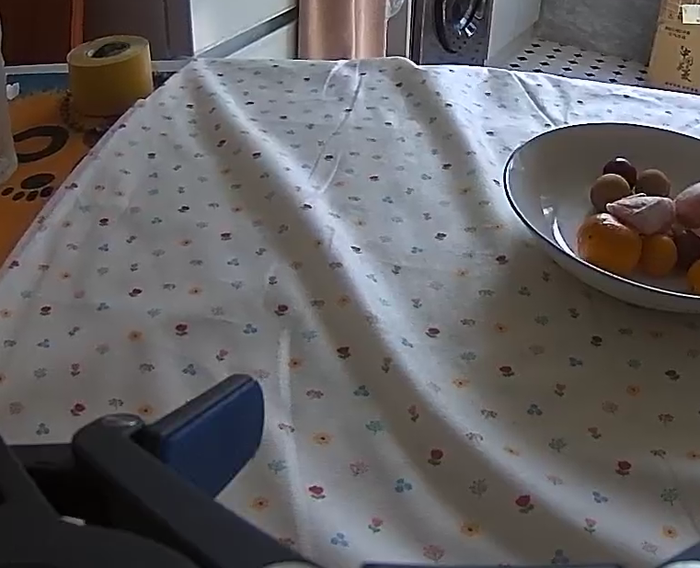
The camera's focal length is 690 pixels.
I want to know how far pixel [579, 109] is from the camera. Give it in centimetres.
~58.3 centimetres
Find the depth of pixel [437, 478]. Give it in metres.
~0.291 metres
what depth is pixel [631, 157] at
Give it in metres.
~0.467 metres
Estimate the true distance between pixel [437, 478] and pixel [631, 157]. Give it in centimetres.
~30.3 centimetres
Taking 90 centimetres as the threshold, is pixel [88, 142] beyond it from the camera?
no
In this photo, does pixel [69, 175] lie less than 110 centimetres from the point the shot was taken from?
yes
